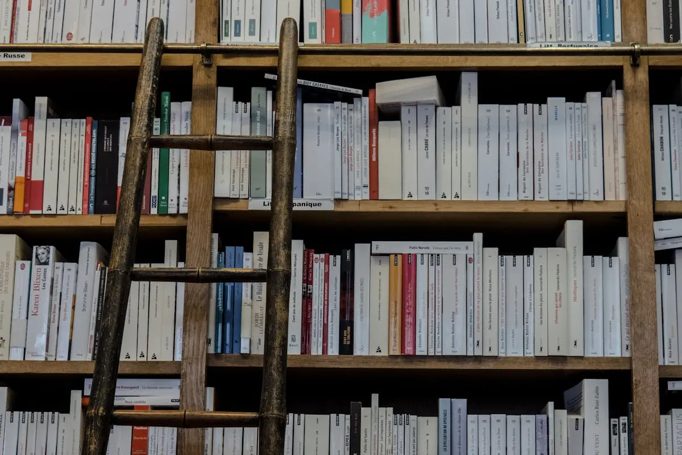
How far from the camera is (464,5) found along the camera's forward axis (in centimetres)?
235

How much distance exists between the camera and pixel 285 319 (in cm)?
185

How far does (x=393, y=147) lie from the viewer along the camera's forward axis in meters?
2.29

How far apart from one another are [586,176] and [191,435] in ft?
3.48

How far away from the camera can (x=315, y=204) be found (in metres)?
2.24

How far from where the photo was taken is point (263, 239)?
7.39 feet

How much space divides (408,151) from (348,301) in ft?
1.24

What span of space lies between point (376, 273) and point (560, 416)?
1.68ft

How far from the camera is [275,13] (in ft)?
7.76

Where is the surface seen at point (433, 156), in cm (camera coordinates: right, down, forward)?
(22, -17, 228)

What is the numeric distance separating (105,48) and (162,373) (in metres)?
0.75

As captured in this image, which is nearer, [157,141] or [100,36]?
[157,141]

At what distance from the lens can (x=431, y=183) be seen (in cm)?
227

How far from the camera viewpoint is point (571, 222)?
2.24 metres

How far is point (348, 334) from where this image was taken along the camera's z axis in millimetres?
2205

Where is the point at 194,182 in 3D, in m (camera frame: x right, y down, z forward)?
(-0.34, -0.10, 2.25)

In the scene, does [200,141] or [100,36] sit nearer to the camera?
[200,141]

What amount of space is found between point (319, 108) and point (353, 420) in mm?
723

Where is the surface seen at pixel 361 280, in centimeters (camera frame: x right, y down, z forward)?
(5, 12, 224)

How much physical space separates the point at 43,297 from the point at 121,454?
397 mm
